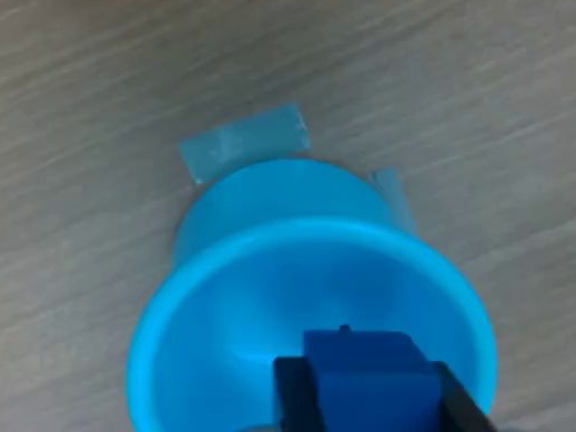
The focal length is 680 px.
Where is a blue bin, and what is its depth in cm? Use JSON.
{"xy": [235, 287], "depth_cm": 25.4}
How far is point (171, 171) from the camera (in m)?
0.241
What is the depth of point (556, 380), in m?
0.273
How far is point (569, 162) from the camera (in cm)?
24.1
